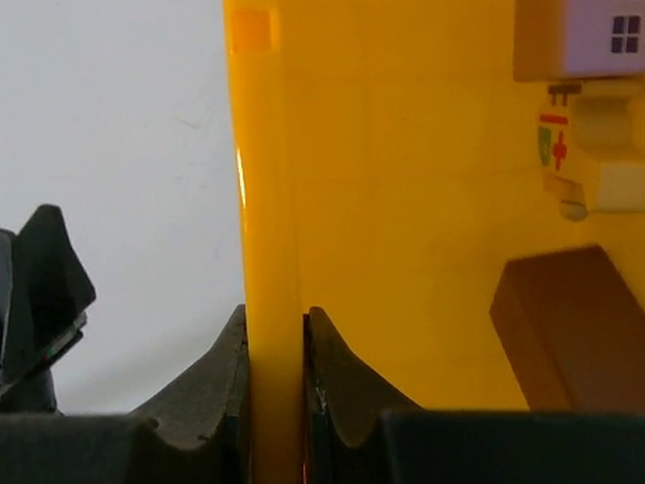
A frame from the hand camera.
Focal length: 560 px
I'm wondering how far the yellow bin at pixel (393, 170) is from the spot at (390, 226). (in cm) No need to be exact. About 2 centimeters.
Report the depth value at the spot at (83, 119). (in cm) No need to be exact. About 64 centimeters.
am i right that the wooden blocks at pixel (601, 10) is further from camera than the yellow bin at pixel (393, 170) No.
